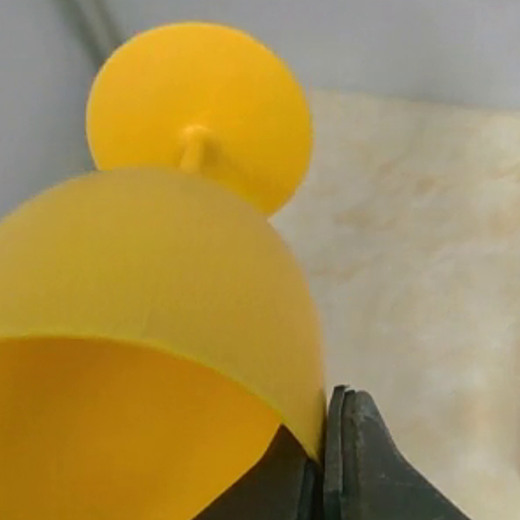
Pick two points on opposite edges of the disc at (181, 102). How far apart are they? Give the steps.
Physical size ~ 7.2 cm
Edge pixels: (95, 80), (309, 136)
Size in the image = sqrt((309 - 95)**2 + (136 - 80)**2) = 221 px
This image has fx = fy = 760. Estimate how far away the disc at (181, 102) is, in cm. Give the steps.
Depth = focal length * physical size / size in the image = 760 * 7.2 / 221 = 24.8 cm
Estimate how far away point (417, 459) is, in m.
0.565
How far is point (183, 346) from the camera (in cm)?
10.5
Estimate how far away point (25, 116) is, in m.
0.608
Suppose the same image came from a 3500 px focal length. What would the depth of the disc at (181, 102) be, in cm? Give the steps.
Depth = focal length * physical size / size in the image = 3500 * 7.2 / 221 = 114.0 cm
